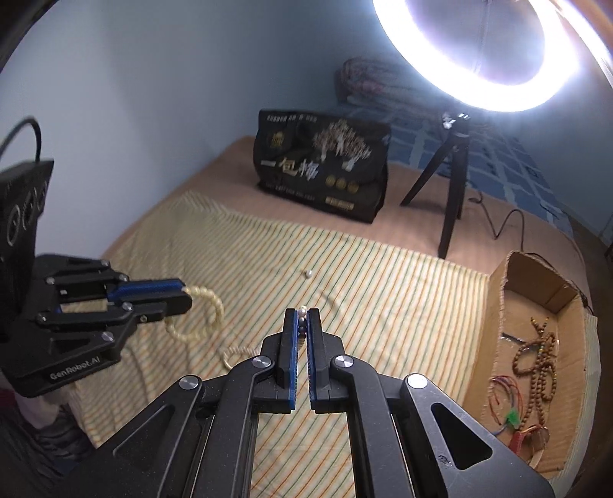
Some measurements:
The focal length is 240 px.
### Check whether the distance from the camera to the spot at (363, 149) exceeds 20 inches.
no

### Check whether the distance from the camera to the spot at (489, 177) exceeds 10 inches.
yes

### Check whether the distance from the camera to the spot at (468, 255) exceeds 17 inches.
no

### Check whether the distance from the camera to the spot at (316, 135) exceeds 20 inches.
no

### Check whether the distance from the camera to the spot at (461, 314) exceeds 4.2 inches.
yes

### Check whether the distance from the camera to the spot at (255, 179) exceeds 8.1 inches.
yes

